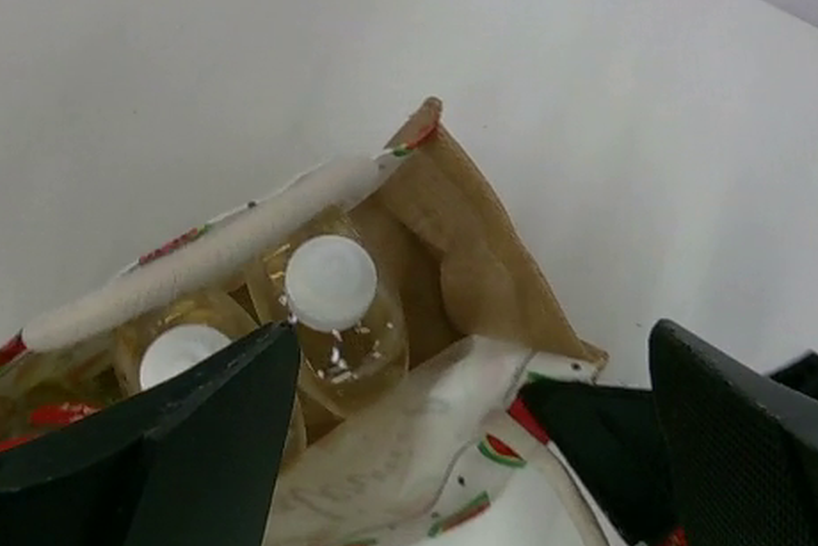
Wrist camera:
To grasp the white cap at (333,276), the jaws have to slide left.
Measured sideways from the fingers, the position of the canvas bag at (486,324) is 0.9 centimeters right.
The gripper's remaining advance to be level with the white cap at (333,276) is 5.9 centimeters.
